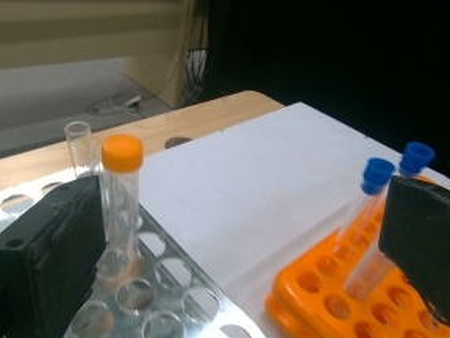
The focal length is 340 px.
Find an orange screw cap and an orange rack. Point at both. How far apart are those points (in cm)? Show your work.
Orange screw cap: pixel (121, 144), depth ≈ 17.1 cm
Orange rack: pixel (378, 335), depth ≈ 20.2 cm
Difference across the image ≈ 18.3 cm
Depth difference = 20.2 − 17.1 = 3.1 cm
Straight-line distance = √(difference across the image² + depth difference²) = √(18.3² + 3.1²) = 18.6 cm
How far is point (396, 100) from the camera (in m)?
1.040
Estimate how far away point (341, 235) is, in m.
0.244
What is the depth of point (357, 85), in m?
1.120
